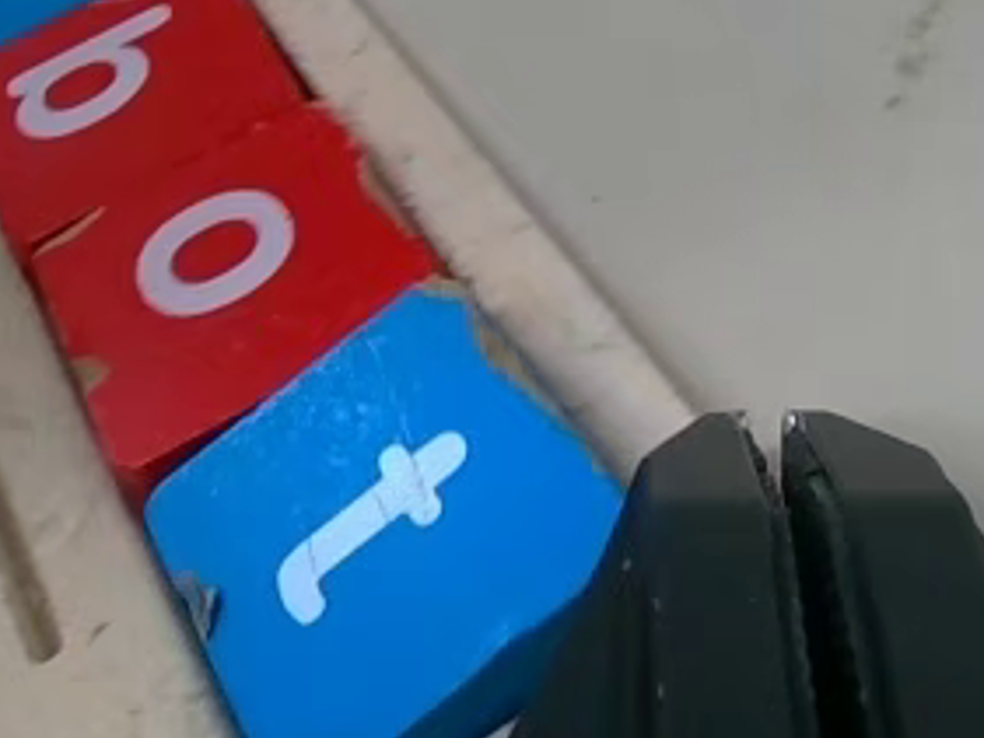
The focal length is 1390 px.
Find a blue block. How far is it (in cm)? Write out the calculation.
Pixel: (386, 536)
Endpoints: (221, 687), (563, 425)
Span in pixels = sqrt((563 - 221)^2 + (687 - 425)^2) = 431 px
True span ≈ 3.2 cm
Depth = focal length * true span / span in pixels = 1390 * 3.2 / 431 = 10.3 cm
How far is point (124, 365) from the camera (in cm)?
11.8
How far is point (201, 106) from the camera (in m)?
0.137
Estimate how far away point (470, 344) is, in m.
0.113
